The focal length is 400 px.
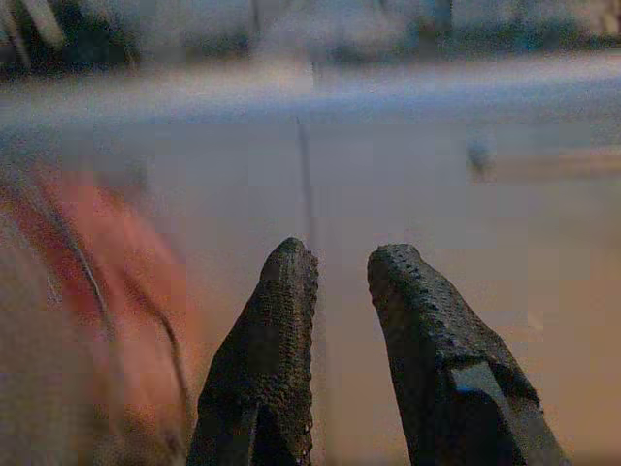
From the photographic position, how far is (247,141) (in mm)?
425

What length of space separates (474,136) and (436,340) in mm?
404

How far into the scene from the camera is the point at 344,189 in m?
0.456

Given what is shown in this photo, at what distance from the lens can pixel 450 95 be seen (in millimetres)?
396

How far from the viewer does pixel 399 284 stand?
0.258ft

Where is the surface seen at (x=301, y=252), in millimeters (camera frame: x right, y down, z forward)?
(-3, 5, 99)

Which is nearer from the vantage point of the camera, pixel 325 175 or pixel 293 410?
pixel 293 410

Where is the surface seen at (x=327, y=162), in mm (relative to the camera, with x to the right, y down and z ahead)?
(15, -77, 438)

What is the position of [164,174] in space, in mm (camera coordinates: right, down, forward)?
(-168, -65, 443)

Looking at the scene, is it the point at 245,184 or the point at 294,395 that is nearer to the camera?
the point at 294,395

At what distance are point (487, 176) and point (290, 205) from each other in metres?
0.226

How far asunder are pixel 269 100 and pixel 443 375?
380 millimetres

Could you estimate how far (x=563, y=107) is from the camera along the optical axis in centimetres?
40.1

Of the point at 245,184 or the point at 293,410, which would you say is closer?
the point at 293,410

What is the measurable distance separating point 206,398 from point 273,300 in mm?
21

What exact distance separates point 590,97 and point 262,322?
458 millimetres

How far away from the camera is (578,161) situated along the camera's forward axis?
0.433m

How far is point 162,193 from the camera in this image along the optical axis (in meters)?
0.455

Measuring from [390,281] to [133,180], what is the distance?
16.94 inches

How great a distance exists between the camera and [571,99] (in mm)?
397

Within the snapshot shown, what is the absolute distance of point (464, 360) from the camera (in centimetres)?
6.2
